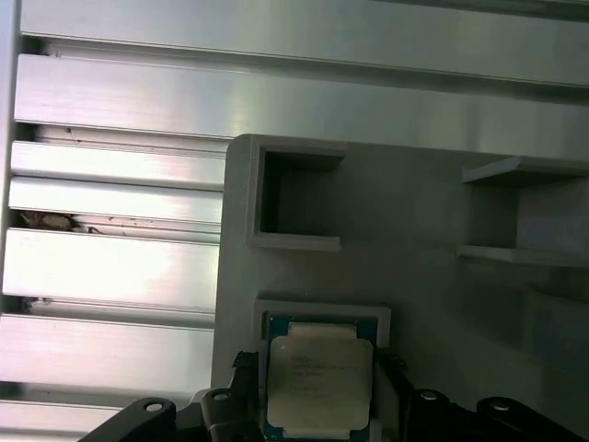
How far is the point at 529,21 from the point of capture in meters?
0.171

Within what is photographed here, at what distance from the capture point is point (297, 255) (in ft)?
0.535

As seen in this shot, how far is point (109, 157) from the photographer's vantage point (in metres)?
0.167

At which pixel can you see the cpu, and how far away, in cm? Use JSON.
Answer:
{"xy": [319, 364], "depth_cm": 14.4}

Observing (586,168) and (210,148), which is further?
(210,148)

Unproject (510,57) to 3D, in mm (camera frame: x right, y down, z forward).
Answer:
(102, -80, 171)

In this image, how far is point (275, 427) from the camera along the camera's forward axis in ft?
0.473

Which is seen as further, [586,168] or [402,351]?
[402,351]

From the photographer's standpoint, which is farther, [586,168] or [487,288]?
[487,288]

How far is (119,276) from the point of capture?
0.167 meters

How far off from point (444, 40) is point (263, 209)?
4.81 inches

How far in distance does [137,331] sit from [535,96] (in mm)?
219

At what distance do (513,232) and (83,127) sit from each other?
0.666ft

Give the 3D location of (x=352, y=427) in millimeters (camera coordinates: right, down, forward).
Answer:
(23, 81, 144)

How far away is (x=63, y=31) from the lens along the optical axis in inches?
6.49

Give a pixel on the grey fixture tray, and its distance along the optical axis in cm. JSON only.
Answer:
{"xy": [414, 212], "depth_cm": 16.4}

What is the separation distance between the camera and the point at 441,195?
164 mm

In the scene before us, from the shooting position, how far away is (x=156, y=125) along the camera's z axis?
0.547 feet
